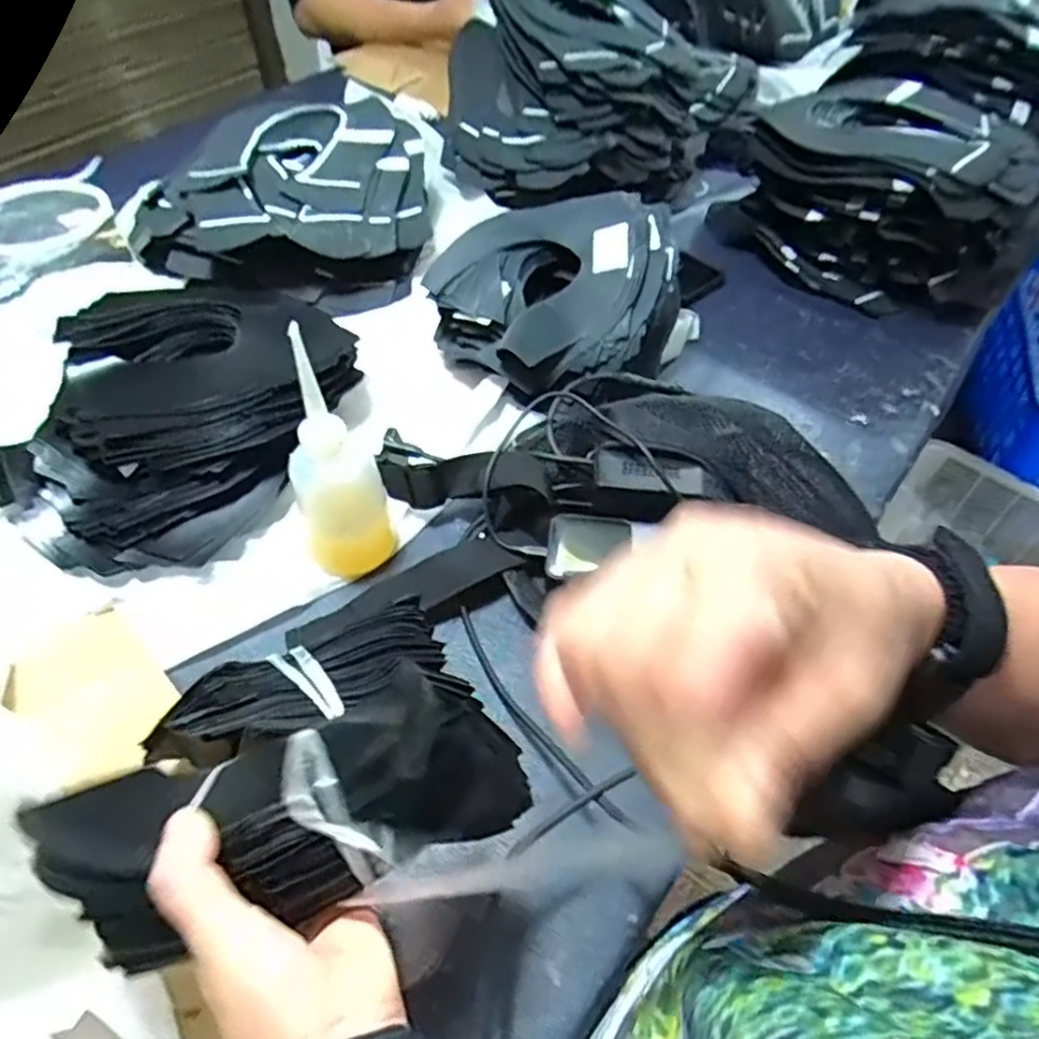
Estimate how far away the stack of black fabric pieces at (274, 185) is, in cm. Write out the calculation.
Endpoints: (118, 218), (430, 218)
Actual size ≈ 33.7 cm
Apparent size = 430 − 118 = 312 px
Focal length ≈ 690 px
Distance from the camera = focal length × actual size ÷ apparent size = 690 × 33.7 ÷ 312 = 74.5 cm
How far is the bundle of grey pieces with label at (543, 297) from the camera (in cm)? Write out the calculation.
Endpoints: (428, 295), (678, 249)
Actual size ≈ 23.6 cm
Apparent size = √((678 − 428)² + (295 − 249)²) = 254 px
Distance from the camera = focal length × actual size ÷ apparent size = 690 × 23.6 ÷ 254 = 64.1 cm
